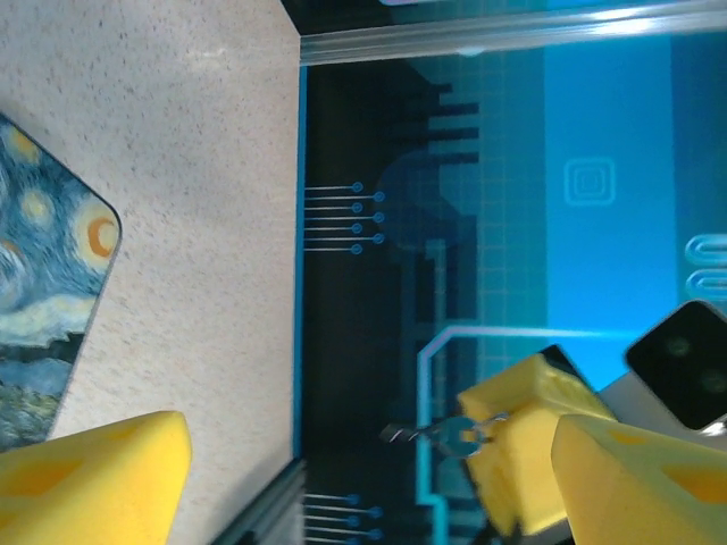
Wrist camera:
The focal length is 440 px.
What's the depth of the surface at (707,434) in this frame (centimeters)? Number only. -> 16.6
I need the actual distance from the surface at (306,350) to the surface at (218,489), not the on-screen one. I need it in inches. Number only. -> 12.8
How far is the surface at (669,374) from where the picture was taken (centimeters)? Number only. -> 17.6
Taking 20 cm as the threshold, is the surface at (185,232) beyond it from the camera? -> yep
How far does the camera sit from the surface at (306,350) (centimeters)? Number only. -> 78.1
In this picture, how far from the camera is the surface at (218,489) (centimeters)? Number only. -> 47.8
